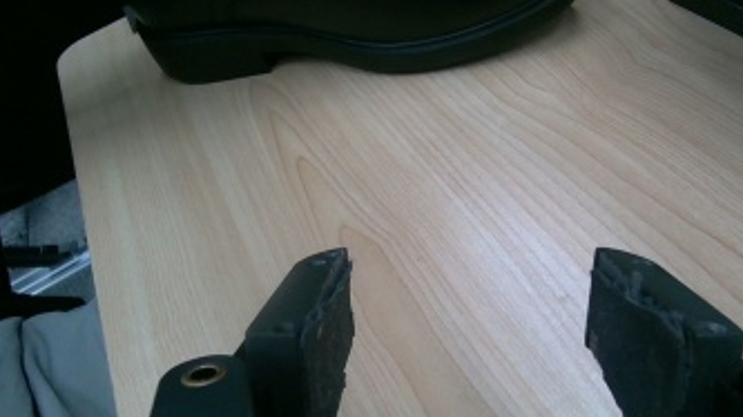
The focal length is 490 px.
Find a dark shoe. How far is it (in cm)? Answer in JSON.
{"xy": [217, 34], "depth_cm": 29.9}
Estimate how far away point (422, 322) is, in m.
0.204
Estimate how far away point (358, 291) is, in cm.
21.9
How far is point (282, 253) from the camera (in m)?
0.239
